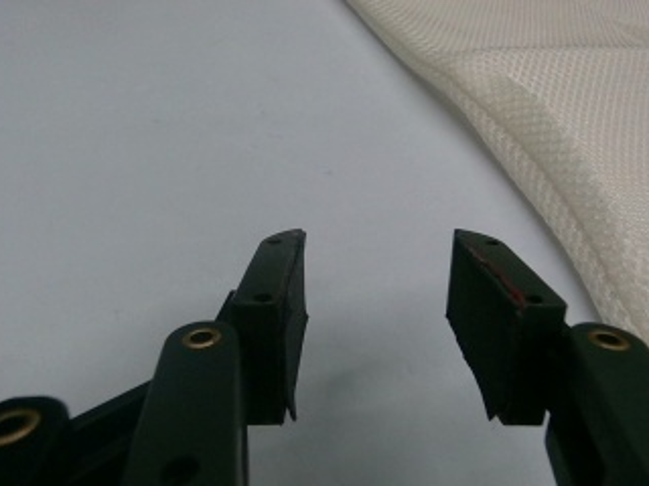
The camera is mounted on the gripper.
1. Need to know how much deeper the spot at (x=435, y=213) is than the spot at (x=426, y=432).
Roughly 55 mm.
2. Estimate the camera's range to the spot at (x=215, y=248).
Roughly 152 mm.
3. Distance of the spot at (x=215, y=248) relative to the spot at (x=426, y=432)?
Roughly 88 mm.
4. Compared with the spot at (x=489, y=444), is the spot at (x=443, y=154) farther from the camera? True or false?
True.
5. Distance between the spot at (x=213, y=268) and the spot at (x=435, y=213) please
Roughly 85 mm.
